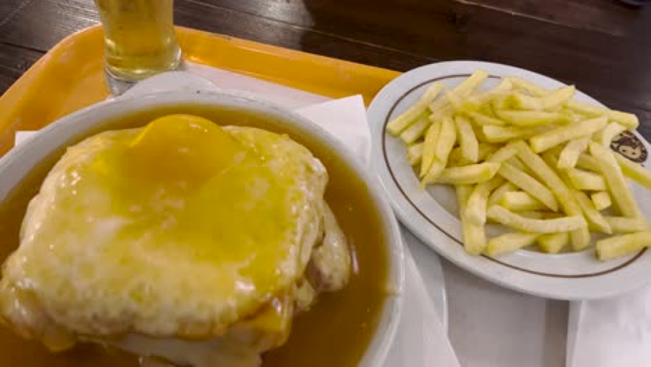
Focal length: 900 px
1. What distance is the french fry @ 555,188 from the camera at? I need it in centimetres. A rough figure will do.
Approx. 61 centimetres.
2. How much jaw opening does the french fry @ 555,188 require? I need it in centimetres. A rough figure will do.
Approx. 1 centimetre.
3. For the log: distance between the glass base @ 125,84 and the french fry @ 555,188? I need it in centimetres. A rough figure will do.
Approx. 31 centimetres.
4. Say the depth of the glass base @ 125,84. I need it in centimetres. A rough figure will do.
Approx. 65 centimetres.
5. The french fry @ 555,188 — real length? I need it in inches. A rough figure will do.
Approx. 3 inches.
